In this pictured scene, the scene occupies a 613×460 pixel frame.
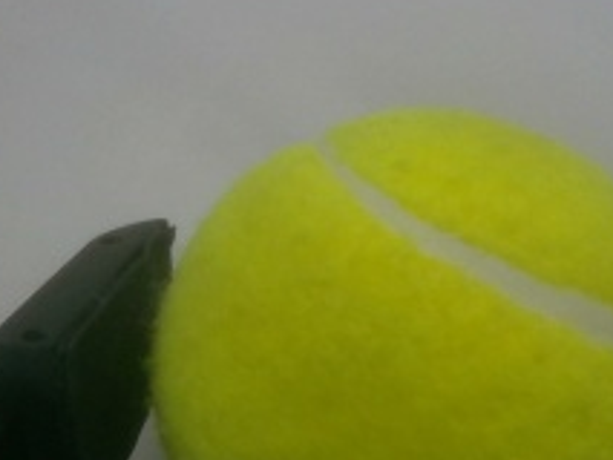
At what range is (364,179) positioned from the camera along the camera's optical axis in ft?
0.207

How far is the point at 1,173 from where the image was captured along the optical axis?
0.148 m

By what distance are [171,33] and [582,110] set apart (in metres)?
0.110

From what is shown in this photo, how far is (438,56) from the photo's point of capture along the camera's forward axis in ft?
0.535

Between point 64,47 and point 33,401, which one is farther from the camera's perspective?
point 64,47

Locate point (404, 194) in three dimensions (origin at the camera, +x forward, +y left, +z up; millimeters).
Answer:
(61, -10, 4)

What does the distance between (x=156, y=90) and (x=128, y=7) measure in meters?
0.034

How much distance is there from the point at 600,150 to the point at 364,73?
0.201 ft

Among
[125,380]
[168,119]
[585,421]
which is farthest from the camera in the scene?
[168,119]

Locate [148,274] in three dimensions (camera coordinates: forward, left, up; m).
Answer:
(0.080, 0.020, -0.006)

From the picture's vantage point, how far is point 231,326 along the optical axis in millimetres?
61

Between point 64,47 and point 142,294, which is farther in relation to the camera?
point 64,47

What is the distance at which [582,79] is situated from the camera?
158 millimetres

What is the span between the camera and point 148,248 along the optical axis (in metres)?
0.080

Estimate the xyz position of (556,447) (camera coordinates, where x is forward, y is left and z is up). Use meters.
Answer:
(0.053, -0.021, -0.018)

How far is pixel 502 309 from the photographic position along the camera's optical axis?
0.055 meters

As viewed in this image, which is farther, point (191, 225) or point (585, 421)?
point (191, 225)

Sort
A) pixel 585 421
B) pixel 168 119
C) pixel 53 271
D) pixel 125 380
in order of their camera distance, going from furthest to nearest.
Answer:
pixel 168 119
pixel 53 271
pixel 125 380
pixel 585 421

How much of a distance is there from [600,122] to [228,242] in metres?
0.120

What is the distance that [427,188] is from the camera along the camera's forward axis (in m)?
0.062

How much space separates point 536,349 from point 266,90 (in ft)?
0.388

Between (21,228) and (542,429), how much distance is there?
4.78 inches

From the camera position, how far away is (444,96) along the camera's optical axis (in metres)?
0.156
